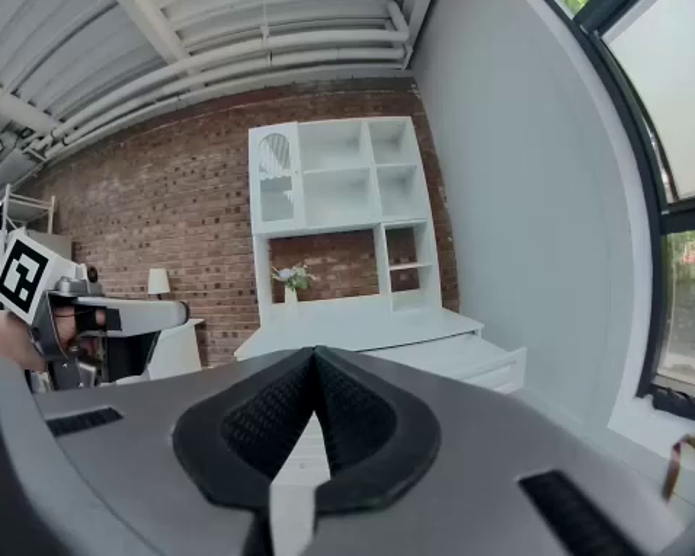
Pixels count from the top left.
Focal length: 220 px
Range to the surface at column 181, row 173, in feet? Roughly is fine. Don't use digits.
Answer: four feet
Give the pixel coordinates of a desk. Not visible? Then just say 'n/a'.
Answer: column 349, row 334
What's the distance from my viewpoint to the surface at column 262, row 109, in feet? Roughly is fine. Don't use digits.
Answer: four feet
